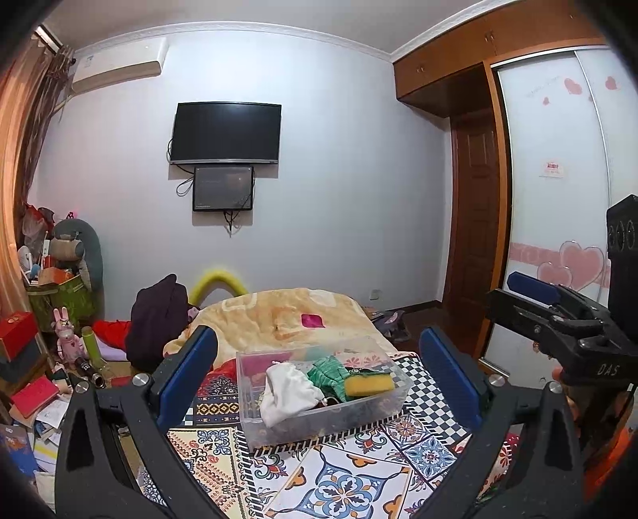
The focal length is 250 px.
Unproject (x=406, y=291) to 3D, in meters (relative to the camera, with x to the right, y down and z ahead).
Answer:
(0.832, 0.318, 2.244)

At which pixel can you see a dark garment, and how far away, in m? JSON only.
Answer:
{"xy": [158, 315], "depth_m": 0.765}

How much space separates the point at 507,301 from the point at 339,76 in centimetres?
213.4

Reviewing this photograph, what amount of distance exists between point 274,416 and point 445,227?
2507 mm

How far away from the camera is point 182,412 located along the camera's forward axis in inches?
2.88

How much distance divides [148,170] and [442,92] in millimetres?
2321

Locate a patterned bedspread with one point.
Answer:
(339, 479)

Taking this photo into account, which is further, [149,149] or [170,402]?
[149,149]

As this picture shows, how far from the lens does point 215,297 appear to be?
5.199 feet

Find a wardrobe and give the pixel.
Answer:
[554, 180]

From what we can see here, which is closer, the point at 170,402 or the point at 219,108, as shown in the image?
the point at 170,402

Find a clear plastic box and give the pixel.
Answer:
[359,412]

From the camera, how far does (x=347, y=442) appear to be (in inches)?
11.20

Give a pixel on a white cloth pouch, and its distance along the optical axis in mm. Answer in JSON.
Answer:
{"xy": [289, 393], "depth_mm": 294}

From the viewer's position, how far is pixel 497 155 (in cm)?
156.9

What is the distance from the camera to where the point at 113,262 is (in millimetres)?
1259

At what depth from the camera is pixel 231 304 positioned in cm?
92.7

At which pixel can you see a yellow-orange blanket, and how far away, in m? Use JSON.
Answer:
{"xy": [279, 315], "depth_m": 0.904}

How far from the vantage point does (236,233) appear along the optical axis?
157.9cm

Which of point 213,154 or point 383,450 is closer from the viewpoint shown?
point 383,450

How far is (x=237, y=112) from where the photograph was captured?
53.05 inches

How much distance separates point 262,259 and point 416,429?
4.956 feet

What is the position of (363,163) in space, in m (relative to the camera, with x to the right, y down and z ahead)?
(0.348, -0.747, 1.826)
